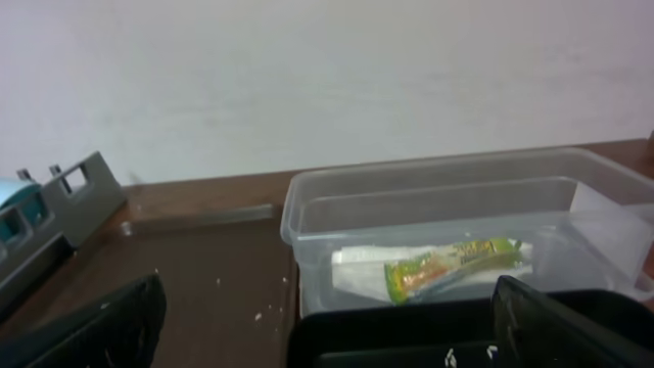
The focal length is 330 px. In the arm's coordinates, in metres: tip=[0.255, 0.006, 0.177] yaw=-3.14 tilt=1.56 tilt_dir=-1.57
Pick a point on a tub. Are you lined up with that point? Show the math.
Tub: at (429, 204)
Spot straight below the gripper: below the picture
Offset right in the picture ≈ 0.106 m
Offset up in the picture ≈ 0.281 m
Picture right, in the arm's axes = (cos(yaw), sin(yaw)) = (cos(-3.14), sin(-3.14)) = (-1.000, -0.002)
Picture up, in the arm's axes = (-sin(yaw), cos(yaw)) = (0.002, -1.000)
Move = offset right × picture right + offset up × picture up = 0.106 × (-1.000, -0.002) + 0.281 × (0.002, -1.000) = (-0.105, -0.281) m
Goal = tip + move = (0.255, 0.006) + (-0.105, -0.281) = (0.150, -0.275) m
Length of the move = √((-0.105)² + (-0.281)²) = 0.300 m
Lined up (within 0.02 m)? 0.300 ≥ 0.02, so no
